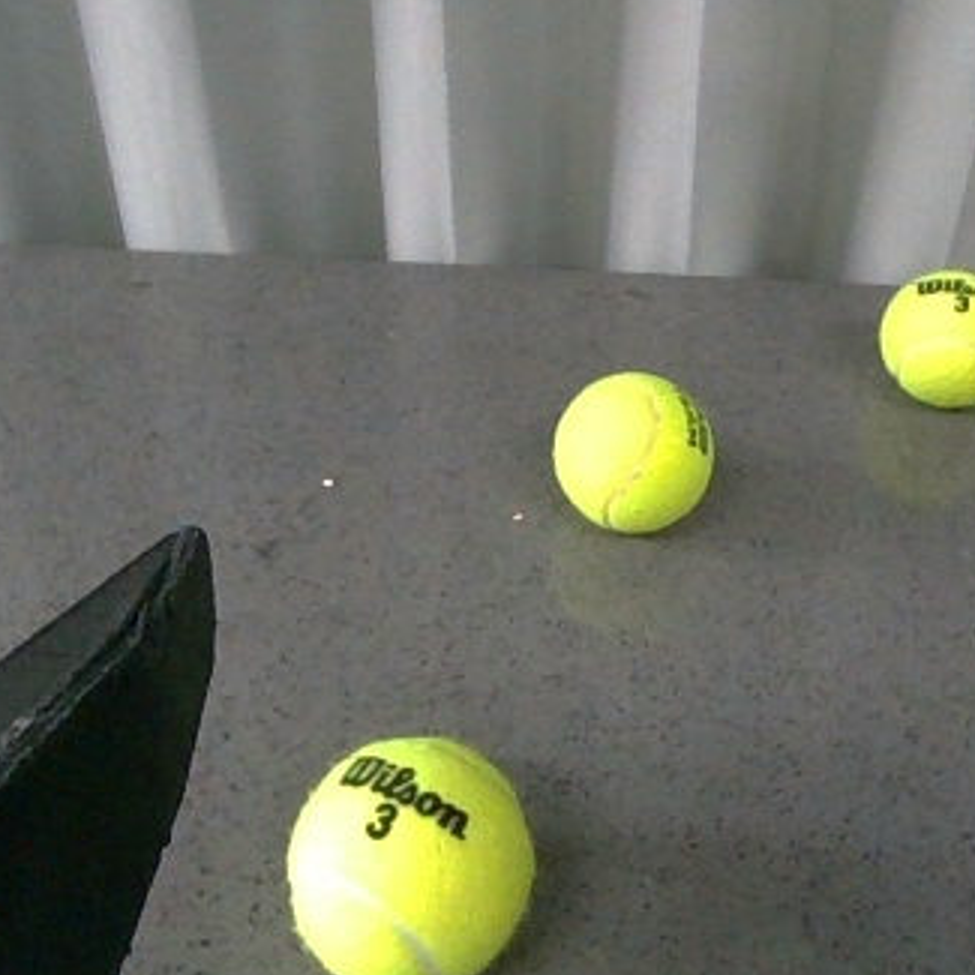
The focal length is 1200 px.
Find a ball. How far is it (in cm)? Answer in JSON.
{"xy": [409, 865], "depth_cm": 31.3}
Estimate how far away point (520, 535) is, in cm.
50.9
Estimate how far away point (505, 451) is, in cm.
55.9
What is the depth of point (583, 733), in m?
0.421
